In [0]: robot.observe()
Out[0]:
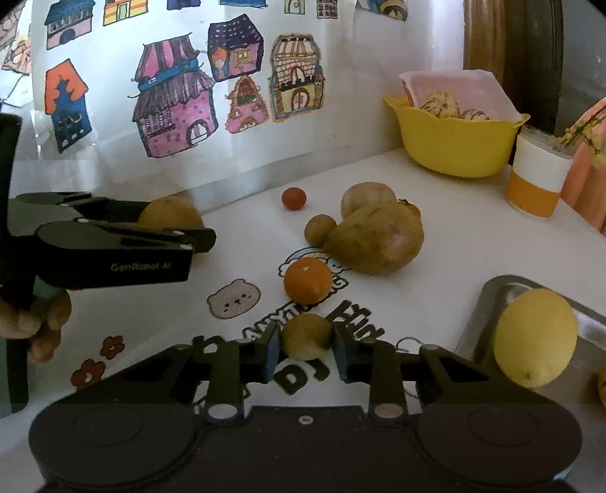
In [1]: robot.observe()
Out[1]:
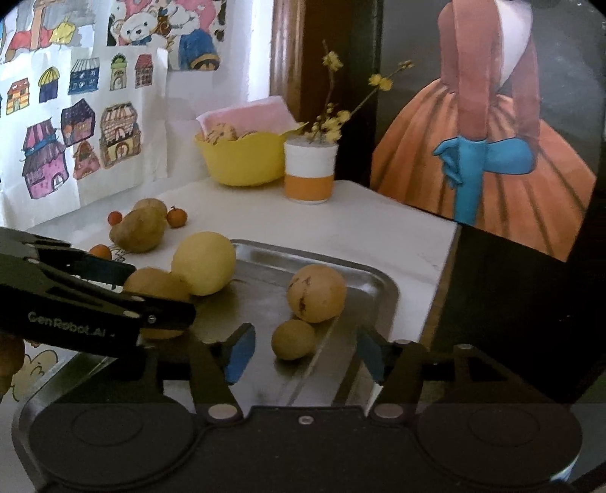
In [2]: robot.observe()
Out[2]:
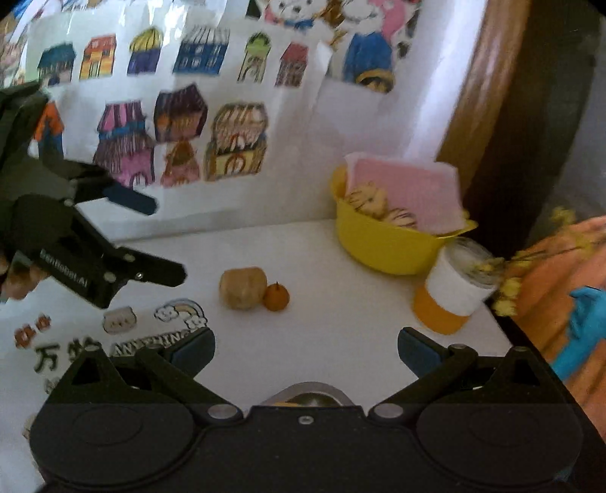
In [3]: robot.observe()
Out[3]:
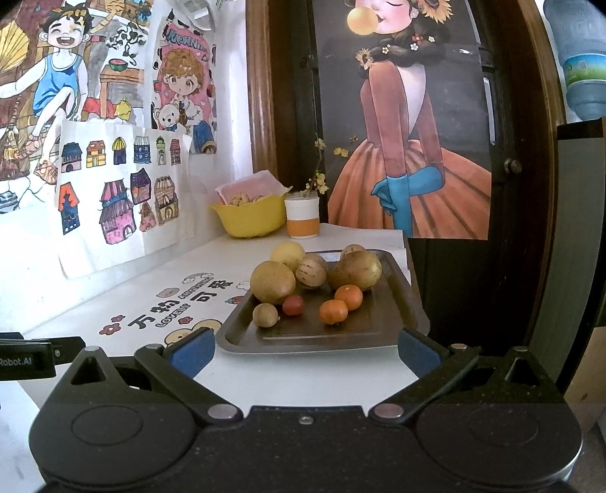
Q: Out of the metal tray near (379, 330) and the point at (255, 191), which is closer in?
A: The metal tray near (379, 330).
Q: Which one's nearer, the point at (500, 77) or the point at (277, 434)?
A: The point at (277, 434).
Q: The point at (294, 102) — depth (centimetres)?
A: 89.7 cm.
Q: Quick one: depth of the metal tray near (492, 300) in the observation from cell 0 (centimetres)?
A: 17.1 cm.
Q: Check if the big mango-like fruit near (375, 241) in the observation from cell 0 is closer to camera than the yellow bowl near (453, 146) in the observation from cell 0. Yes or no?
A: Yes.
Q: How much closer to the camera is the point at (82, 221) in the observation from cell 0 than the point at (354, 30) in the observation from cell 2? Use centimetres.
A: 16.2 cm.
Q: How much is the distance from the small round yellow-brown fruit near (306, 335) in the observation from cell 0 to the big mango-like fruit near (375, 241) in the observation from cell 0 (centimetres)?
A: 8.7 cm.
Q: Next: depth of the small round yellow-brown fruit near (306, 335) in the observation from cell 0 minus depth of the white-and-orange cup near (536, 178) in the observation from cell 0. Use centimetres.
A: -11.6 cm.
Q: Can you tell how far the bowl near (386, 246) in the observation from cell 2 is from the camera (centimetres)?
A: 33.9 cm.
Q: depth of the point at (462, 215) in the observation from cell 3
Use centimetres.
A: 87.0 cm.
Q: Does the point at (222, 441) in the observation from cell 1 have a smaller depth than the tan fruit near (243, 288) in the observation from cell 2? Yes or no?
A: Yes.
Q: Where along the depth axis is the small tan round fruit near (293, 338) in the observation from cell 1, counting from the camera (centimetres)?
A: 17.8 cm.
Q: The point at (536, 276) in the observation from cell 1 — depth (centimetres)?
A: 56.4 cm.
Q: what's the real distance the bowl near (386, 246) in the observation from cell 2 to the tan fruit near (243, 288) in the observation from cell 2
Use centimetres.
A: 17.9 cm.
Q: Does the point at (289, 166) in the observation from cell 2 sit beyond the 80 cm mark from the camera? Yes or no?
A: No.
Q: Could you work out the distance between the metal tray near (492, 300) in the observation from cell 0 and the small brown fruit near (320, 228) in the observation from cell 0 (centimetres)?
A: 14.6 cm.
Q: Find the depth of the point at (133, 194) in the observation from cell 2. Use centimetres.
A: 22.0 cm.
